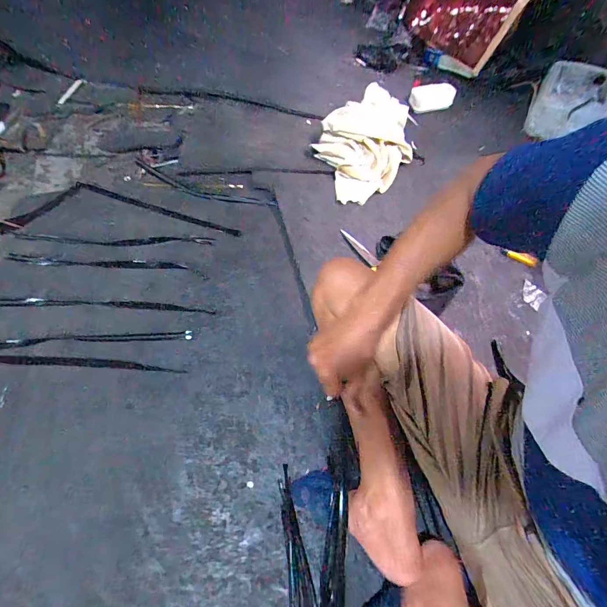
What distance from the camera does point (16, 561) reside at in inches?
20.57

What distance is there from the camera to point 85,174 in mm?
972

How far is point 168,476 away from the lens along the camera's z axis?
593 mm

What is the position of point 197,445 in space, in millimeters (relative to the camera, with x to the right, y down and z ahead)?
(-190, 255, 620)

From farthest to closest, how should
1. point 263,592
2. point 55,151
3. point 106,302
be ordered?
point 55,151 → point 106,302 → point 263,592

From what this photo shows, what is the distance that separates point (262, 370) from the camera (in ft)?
2.355

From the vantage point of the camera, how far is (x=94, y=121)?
1083 millimetres

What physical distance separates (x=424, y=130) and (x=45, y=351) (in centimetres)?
109.2

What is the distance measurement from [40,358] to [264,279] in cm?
46.2

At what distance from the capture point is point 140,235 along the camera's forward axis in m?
0.811

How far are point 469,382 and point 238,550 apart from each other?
0.442 m

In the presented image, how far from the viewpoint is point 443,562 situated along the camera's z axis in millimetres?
447

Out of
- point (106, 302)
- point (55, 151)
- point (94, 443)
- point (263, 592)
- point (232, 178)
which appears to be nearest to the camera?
point (263, 592)

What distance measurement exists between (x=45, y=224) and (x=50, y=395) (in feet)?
1.454

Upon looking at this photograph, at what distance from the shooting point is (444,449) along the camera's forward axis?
0.455 m

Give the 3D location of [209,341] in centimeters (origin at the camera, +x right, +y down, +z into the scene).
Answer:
(-19.8, 8.0, 72.9)

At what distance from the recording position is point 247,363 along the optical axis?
721 mm

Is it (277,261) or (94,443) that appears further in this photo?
(277,261)

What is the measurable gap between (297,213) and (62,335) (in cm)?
56.8

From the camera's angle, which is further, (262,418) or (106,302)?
(106,302)

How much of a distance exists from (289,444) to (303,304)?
0.296 meters

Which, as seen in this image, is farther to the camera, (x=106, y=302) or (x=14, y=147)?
(x=14, y=147)

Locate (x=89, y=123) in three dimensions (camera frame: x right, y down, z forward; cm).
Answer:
(-66.5, -56.1, 107.7)
